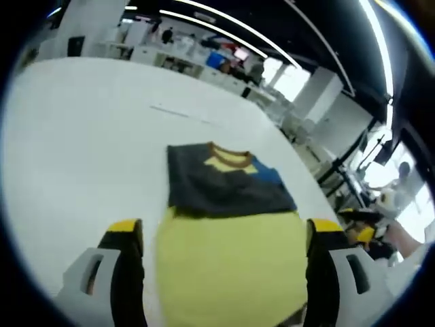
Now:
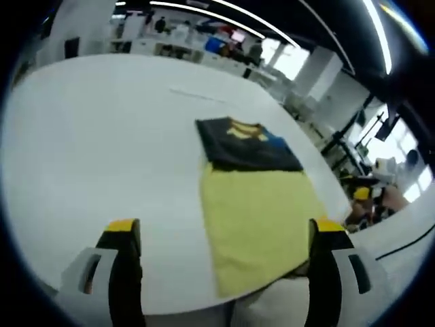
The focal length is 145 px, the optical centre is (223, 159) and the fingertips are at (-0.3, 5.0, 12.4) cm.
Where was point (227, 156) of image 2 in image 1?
[197, 198]
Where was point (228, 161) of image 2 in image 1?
[195, 206]
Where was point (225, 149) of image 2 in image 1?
[197, 188]
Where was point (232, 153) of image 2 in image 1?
[204, 193]
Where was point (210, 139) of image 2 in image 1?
[178, 174]
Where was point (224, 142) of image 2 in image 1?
[197, 177]
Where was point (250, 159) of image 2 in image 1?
[229, 201]
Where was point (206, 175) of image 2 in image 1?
[165, 222]
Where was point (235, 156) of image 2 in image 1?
[208, 197]
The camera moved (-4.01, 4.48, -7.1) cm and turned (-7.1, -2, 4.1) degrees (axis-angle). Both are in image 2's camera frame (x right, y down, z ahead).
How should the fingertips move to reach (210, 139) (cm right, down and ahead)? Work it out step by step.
In image 1: (178, 174)
Lens distortion: small
Without the rotation = (178, 174) rotated by (7.1, 2, -4.1) degrees = (184, 159)
Disparity in x = 184 − 210 = -26 px
Pixels from centre = 184 − 223 = -39 px
Depth = (focal length × move right − pixels from centre × move ahead) ÷ disparity = (145 × (-4.01) − (-39) × (-7.1)) ÷ (-26) = (-581.45 − 276.9) ÷ (-26) = -858.35 ÷ (-26) = 33.0 cm
Right of the camera ≈ -3.1 cm
Down from the camera ≈ -4.7 cm
Offset = (right, down, depth) − fingertips = (-3.1, -4.7, 33.0) − (-0.3, 5.0, 12.4) = (-2.8, -9.7, 20.6) cm
Between the fingers? no
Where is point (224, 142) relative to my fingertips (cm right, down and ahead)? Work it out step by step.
In image 1: (197, 177)
Lens distortion: small
Without the rotation = (197, 177) rotated by (7.1, 2, -4.1) degrees = (203, 161)
Disparity in x = 203 − 224 = -21 px
Pixels from centre = 203 − 223 = -20 px
Depth = (focal length × move right − pixels from centre × move ahead) ÷ disparity = (145 × (-4.01) − (-20) × (-7.1)) ÷ (-21) = (-581.45 − 142) ÷ (-21) = -723.45 ÷ (-21) = 34.5 cm
Right of the camera ≈ 0.2 cm
Down from the camera ≈ -4.2 cm
Offset = (right, down, depth) − fingertips = (0.2, -4.2, 34.5) − (-0.3, 5.0, 12.4) = (0.5, -9.2, 22.1) cm
Between the fingers? no
